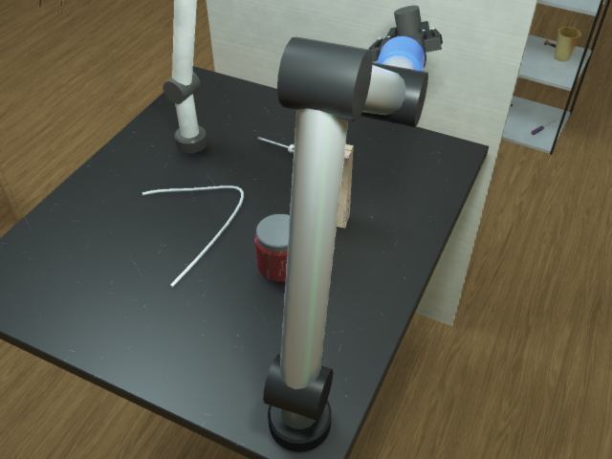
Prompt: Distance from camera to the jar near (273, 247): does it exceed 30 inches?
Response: Yes

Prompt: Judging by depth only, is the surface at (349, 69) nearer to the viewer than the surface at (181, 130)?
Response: Yes

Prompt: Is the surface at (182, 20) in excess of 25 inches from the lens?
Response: Yes

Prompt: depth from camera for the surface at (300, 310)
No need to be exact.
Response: 31 inches

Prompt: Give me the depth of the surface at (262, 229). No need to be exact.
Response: 44 inches

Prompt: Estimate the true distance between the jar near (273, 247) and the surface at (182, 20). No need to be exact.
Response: 18 inches

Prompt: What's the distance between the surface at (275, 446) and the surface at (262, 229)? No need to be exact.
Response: 14 inches

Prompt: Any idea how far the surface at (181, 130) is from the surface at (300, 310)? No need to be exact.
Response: 29 inches

